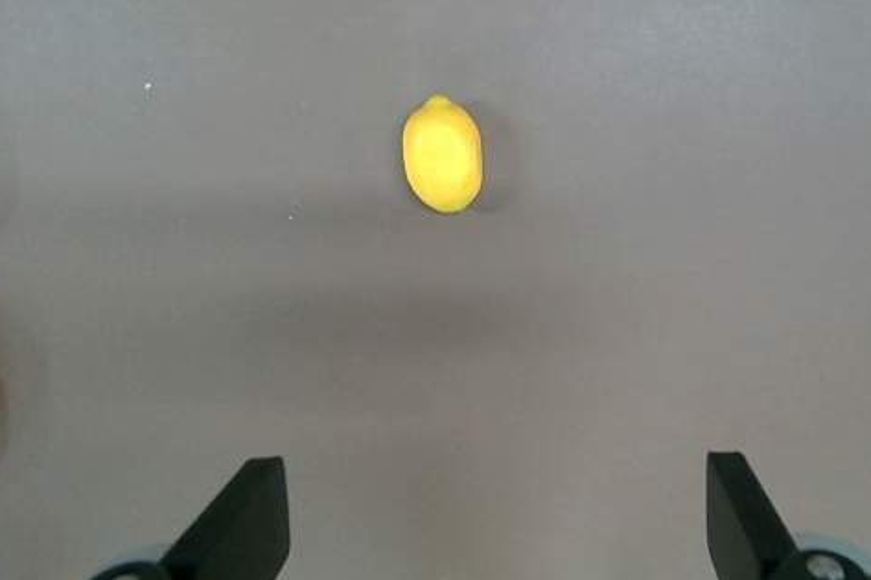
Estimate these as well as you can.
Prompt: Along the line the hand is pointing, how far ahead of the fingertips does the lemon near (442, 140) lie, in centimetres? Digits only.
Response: 38.0

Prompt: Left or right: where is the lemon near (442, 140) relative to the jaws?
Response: left

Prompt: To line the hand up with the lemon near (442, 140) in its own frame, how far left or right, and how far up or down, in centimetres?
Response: 6.1 to the left and 6.6 up

